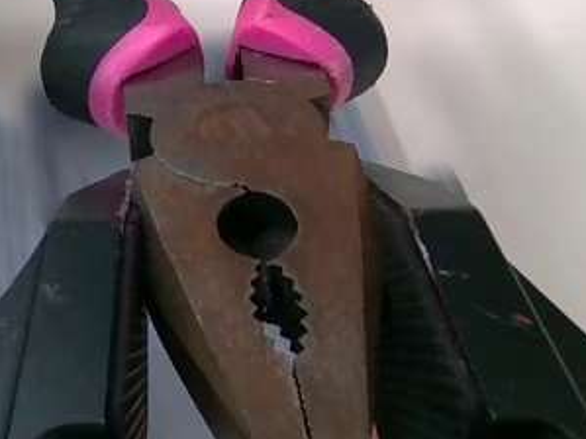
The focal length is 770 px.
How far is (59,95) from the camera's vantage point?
0.352 ft

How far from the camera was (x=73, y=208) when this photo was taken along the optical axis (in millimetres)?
79

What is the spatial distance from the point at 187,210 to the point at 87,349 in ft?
0.066

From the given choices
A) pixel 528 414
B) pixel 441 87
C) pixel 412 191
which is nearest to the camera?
pixel 528 414

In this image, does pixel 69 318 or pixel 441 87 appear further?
pixel 441 87

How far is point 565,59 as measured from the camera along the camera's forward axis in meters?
0.317

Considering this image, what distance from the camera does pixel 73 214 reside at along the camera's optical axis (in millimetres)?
77

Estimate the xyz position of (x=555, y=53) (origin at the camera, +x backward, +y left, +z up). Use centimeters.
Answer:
(-31.9, -10.4, 6.7)

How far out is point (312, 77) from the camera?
0.102 meters

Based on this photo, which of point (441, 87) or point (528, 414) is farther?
point (441, 87)

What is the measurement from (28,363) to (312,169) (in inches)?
1.43

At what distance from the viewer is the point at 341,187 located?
8.3cm

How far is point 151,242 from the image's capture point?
0.078 meters

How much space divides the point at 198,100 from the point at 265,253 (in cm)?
2.4

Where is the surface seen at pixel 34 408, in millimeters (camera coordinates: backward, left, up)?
(-59, 20, -15)

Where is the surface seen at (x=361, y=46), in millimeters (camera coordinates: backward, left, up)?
(-109, -10, 24)

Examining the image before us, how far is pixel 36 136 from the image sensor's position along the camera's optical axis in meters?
0.268

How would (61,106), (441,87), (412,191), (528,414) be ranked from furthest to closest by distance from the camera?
1. (441,87)
2. (61,106)
3. (412,191)
4. (528,414)

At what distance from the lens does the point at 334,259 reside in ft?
0.251

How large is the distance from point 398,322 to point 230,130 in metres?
0.028

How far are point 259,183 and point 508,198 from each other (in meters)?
0.219

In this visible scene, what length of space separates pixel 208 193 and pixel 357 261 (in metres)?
0.017

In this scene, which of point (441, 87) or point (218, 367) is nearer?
point (218, 367)
